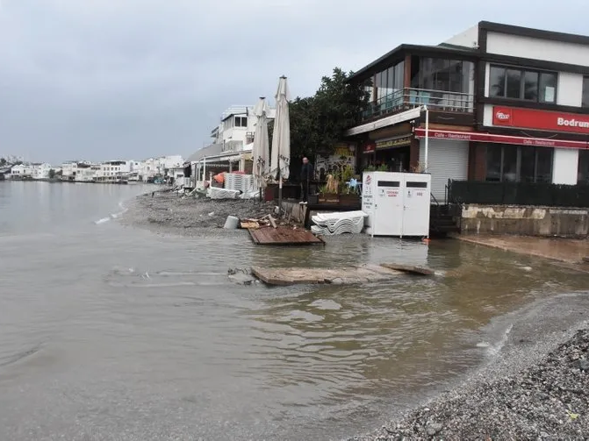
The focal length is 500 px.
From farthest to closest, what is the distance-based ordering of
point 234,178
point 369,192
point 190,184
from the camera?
point 190,184
point 234,178
point 369,192

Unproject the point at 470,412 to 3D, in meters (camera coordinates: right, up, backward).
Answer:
(1.38, -1.50, -3.88)

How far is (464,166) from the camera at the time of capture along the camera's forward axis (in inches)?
868

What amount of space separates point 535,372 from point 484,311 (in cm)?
268

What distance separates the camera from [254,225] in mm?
16164

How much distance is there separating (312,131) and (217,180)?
12.0 m

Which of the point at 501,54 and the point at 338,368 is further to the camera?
the point at 501,54

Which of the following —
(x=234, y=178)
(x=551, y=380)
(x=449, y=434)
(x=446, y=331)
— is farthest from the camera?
(x=234, y=178)

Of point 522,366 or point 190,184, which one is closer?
point 522,366

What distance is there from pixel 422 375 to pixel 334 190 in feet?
41.5

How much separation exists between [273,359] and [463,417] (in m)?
2.07

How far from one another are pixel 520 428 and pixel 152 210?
78.8ft

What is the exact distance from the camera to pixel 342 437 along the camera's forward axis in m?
3.70

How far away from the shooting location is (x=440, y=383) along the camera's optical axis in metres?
4.73

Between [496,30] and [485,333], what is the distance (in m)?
19.2

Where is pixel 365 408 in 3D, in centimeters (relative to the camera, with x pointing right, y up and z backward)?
(60, -159, -418)

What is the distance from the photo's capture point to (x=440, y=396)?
433 cm

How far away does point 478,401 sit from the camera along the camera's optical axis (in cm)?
408

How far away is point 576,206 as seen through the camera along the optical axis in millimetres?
18904

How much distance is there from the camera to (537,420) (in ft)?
12.2

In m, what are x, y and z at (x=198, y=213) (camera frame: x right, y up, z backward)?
(-4.11, 0.30, -21.32)

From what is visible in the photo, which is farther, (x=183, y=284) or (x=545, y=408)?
(x=183, y=284)

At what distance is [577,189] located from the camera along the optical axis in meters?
18.9
